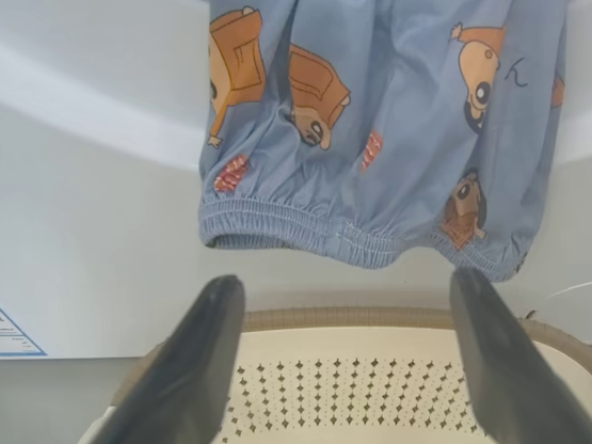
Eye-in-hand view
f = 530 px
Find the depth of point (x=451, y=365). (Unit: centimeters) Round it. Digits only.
34
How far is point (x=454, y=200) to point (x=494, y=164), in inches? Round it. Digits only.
1
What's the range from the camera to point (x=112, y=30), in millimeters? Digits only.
216
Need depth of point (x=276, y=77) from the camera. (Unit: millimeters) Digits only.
207
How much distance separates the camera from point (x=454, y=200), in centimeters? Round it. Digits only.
22
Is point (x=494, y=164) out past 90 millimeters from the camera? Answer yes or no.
Yes
